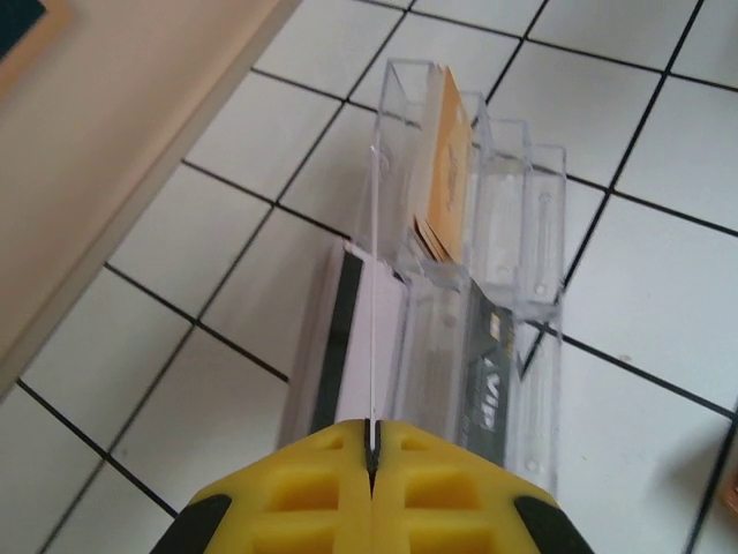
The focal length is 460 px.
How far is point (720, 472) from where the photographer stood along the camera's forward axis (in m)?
0.221

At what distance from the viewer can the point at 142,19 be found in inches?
12.97

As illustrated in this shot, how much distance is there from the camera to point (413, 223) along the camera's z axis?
194 millimetres

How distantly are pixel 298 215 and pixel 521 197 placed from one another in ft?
0.499

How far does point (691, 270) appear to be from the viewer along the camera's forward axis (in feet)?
0.841

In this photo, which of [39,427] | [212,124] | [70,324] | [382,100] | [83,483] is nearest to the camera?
[382,100]

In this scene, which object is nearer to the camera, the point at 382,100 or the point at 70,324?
the point at 382,100

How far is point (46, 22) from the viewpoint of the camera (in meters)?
0.282

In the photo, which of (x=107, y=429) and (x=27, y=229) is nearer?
(x=107, y=429)

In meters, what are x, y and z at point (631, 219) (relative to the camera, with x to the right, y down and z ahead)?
(0.160, -0.036, 0.274)

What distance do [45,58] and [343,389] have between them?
29.4 cm

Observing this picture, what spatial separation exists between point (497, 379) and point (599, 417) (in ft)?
0.232

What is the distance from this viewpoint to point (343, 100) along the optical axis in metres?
0.353

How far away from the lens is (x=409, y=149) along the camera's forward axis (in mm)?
235

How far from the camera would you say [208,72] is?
38.8 centimetres

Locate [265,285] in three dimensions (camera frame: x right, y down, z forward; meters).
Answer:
(-0.068, 0.004, 0.309)

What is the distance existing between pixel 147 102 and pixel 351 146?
0.169 m

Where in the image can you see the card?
(371,335)
